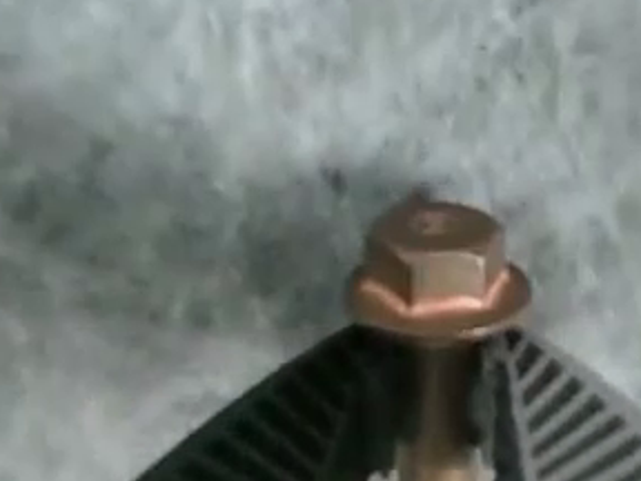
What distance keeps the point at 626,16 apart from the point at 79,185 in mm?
66

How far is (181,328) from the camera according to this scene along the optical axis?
0.134 meters

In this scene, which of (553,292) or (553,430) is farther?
(553,292)

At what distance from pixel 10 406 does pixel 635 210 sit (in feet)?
0.286

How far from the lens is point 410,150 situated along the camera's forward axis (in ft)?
0.387

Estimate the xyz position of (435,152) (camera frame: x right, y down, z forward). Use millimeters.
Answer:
(14, -10, 118)

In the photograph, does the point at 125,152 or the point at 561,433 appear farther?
the point at 125,152

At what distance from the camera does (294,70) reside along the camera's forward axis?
0.113m

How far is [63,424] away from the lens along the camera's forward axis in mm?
145

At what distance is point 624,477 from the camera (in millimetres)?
93

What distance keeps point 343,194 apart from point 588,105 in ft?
0.103

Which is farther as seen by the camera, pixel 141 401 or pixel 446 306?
pixel 141 401

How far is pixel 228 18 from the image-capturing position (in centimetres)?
11.0

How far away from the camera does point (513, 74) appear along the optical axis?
112 mm

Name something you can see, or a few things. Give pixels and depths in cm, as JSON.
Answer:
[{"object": "bolt", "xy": [437, 290], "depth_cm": 11.2}]

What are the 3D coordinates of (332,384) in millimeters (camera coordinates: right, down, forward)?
(1, 16, 115)

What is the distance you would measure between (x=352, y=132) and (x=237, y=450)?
1.49 inches

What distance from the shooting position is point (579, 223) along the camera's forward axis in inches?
4.85
